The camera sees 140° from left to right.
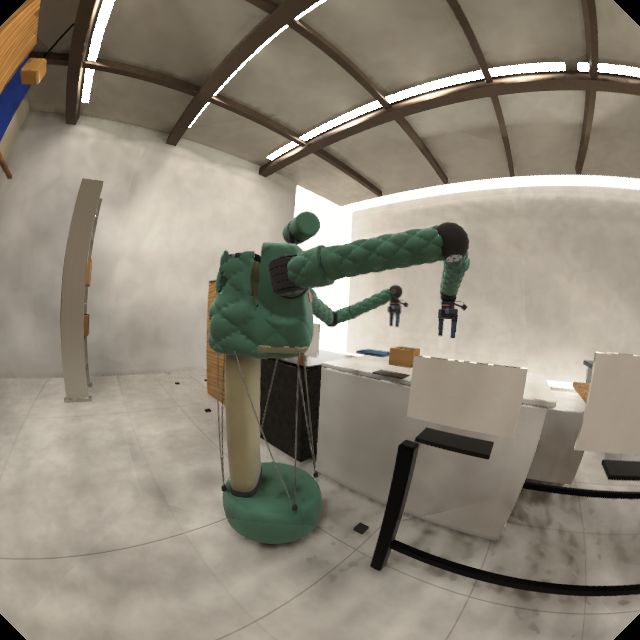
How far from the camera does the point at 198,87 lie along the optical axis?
91.06 inches

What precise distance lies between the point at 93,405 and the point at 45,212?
9.653 ft

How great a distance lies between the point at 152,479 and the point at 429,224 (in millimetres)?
6876

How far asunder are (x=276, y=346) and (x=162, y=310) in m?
3.67

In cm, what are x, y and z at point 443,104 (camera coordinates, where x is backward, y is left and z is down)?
(-237.1, -164.5, -287.0)

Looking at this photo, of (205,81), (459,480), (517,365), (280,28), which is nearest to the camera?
(459,480)

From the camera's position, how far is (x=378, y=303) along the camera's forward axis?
64.87 inches

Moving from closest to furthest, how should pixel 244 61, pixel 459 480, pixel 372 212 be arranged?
pixel 459 480 → pixel 244 61 → pixel 372 212

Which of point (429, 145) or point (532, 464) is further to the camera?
point (429, 145)

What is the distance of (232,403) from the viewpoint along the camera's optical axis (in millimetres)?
1009

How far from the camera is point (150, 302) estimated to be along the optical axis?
140.79 inches

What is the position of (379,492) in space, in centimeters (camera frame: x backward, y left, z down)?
(-128.5, -35.1, 101.7)

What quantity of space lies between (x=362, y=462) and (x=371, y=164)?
5.24m

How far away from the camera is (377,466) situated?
1.31 meters

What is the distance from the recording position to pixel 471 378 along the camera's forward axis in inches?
25.11

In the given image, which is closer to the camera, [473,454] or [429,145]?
[473,454]

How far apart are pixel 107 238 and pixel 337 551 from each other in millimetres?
4539

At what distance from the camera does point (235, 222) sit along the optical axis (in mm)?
4620

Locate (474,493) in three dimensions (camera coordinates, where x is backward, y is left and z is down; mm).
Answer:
(-920, -751, 844)

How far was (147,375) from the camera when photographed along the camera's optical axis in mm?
3475

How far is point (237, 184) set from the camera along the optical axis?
454.0 cm

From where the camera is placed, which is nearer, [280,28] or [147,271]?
[280,28]

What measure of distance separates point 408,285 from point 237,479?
6073 mm
